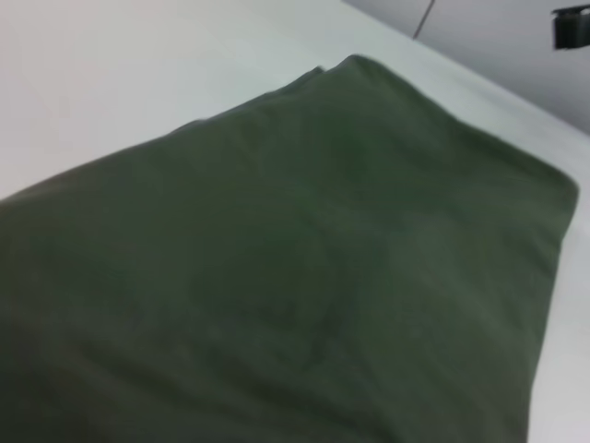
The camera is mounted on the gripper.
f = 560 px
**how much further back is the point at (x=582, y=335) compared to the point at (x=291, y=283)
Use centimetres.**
roughly 7.9 cm

